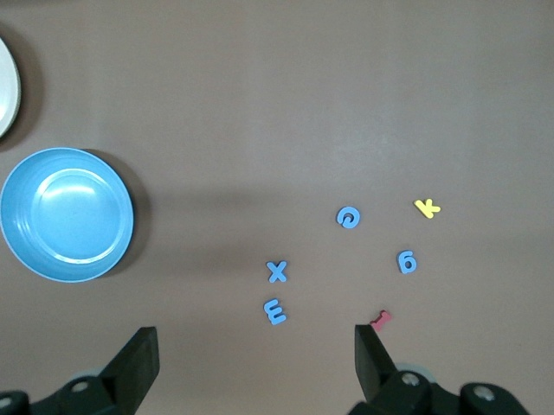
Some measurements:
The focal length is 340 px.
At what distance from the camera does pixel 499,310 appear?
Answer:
It's 0.504 meters away.
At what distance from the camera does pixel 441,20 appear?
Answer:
It's 0.465 meters away.
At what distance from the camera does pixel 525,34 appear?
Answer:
It's 0.463 meters away.
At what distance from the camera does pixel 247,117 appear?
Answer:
It's 0.486 meters away.
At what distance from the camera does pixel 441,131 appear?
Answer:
It's 0.480 meters away.
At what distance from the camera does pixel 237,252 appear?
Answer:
It's 0.507 meters away.
